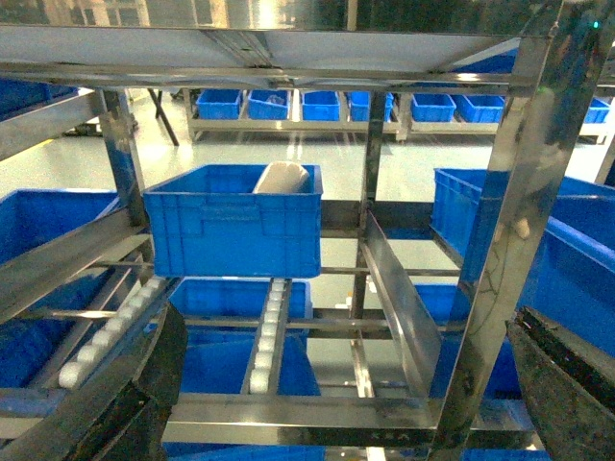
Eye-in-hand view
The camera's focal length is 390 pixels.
The spot at (479, 428) sits 42 cm from the camera.
The distance from the camera to the spot at (471, 199) is 84 cm.
A string stretched from the spot at (479, 428) to the spot at (471, 251) would measure 22 cm.
The estimated depth of the spot at (153, 224) from the camera is 71 cm.
From the viewpoint of this photo, the spot at (471, 251) is 33 cm away.
